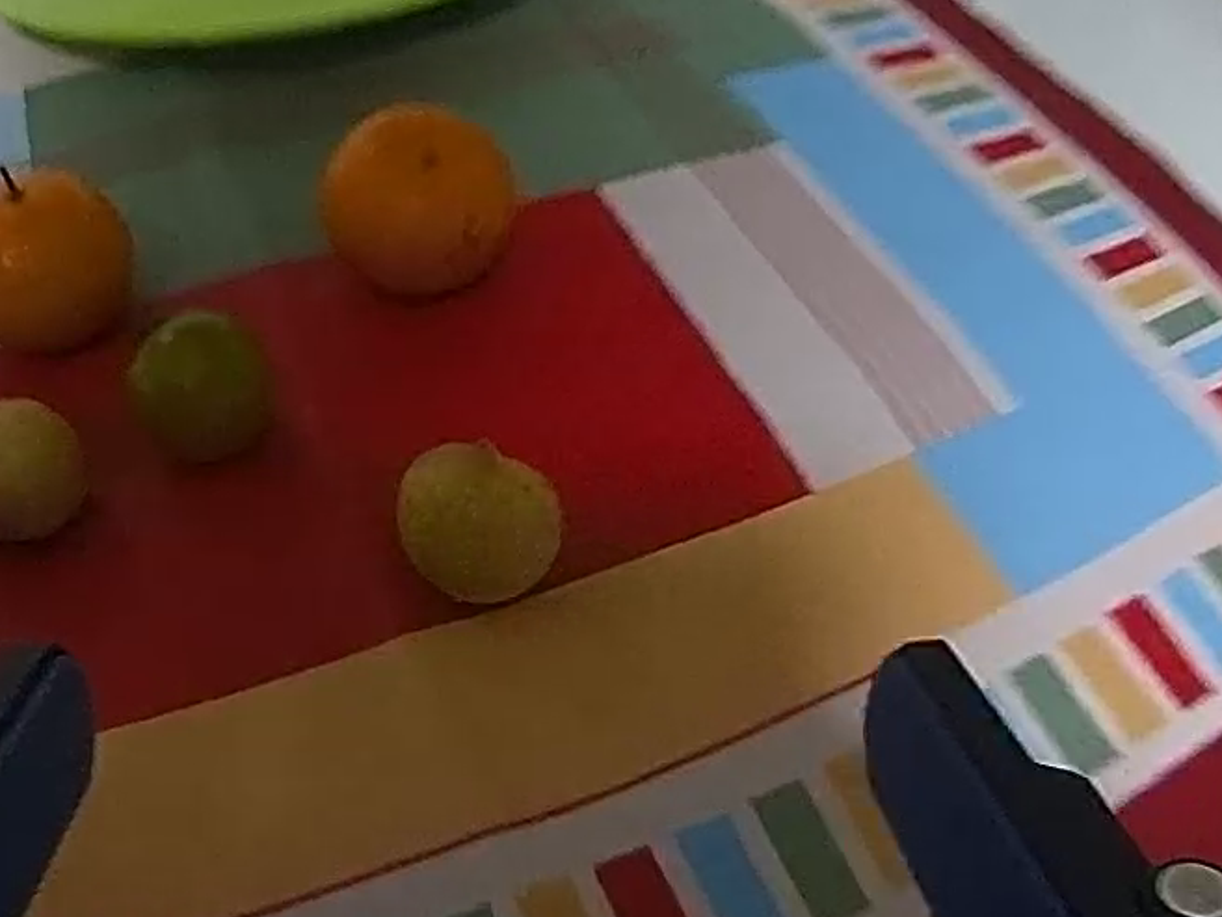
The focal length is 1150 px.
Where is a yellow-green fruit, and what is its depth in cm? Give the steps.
Pixel: (480, 519)
Endpoints: (395, 525), (564, 525)
Apparent span = 564 - 395 = 169 px
Actual span ≈ 2.8 cm
Depth = focal length × actual span / apparent span = 1150 × 2.8 / 169 = 19.1 cm
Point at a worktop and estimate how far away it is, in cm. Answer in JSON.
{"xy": [1111, 21], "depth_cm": 34.9}
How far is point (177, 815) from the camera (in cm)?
16.6
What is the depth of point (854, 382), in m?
0.23
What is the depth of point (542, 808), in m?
0.17
